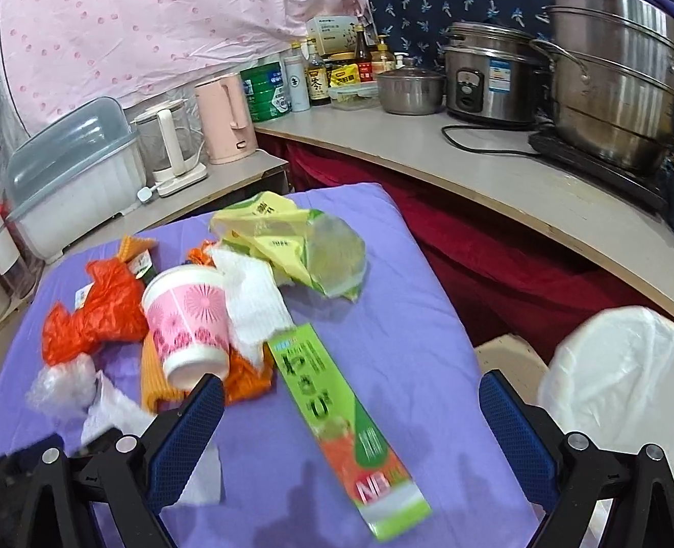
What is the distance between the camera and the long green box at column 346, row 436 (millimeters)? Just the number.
183
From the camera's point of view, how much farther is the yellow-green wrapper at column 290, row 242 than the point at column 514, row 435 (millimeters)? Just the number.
180
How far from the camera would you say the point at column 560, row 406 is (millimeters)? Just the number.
166
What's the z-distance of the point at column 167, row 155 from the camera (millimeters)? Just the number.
688
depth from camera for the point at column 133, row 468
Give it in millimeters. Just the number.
57
